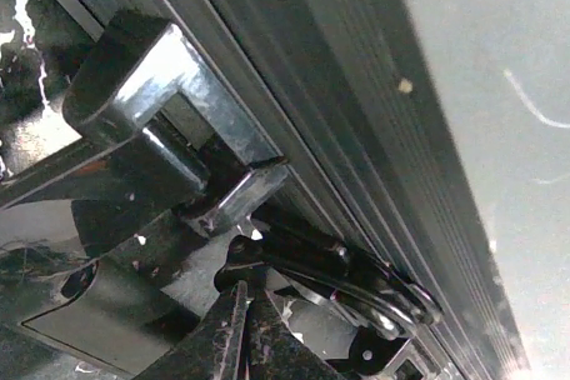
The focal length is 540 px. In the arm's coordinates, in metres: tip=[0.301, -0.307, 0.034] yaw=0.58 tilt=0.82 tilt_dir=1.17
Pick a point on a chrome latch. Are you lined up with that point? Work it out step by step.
Chrome latch: pixel (109, 205)
Going straight down, the gripper lands at: (204, 268)
Offset right in the image ≈ -0.045 m
Offset up in the image ≈ 0.045 m
Image right, in the arm's axes = (cos(yaw), sin(yaw)) = (cos(0.58), sin(0.58)) = (0.836, 0.548)
Image up, in the arm's axes = (-sin(yaw), cos(yaw)) = (-0.548, 0.836)
Move = offset right × image right + offset up × image up = -0.045 × (0.836, 0.548) + 0.045 × (-0.548, 0.836) = (-0.062, 0.013) m
New position = tip + move = (0.301, -0.307) + (-0.062, 0.013) = (0.239, -0.294) m
Distance to move = √((-0.062)² + 0.013²) = 0.063 m
Lined up (within 0.02 m)? 0.063 ≥ 0.02, so no
